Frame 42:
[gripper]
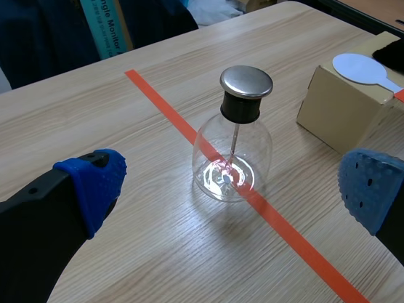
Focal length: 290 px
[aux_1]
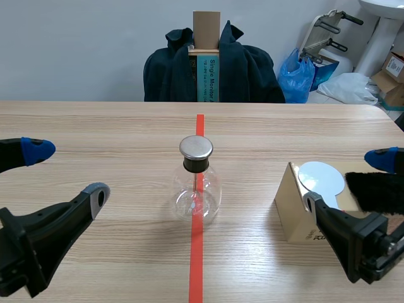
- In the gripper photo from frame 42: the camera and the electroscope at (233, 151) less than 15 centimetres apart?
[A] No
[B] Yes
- [A]
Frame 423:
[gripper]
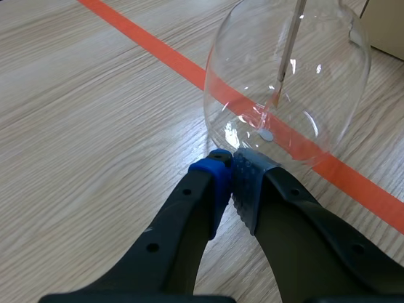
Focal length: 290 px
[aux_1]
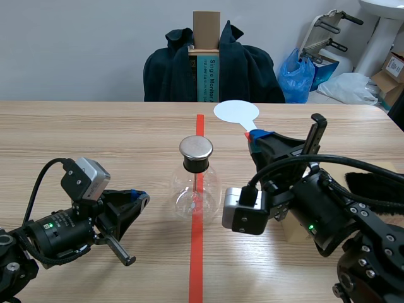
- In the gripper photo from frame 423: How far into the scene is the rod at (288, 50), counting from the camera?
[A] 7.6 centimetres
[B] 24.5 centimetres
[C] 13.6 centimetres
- [C]
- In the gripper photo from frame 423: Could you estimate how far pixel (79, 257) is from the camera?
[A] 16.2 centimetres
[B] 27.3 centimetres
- [A]
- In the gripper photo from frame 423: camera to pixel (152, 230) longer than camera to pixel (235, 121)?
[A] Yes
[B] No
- [B]
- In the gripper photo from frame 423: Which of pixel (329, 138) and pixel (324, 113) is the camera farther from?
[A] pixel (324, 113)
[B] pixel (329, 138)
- [B]
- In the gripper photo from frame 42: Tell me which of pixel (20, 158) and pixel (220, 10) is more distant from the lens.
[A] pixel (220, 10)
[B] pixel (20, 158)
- [A]
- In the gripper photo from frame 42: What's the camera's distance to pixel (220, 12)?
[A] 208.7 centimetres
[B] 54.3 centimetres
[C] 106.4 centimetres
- [A]
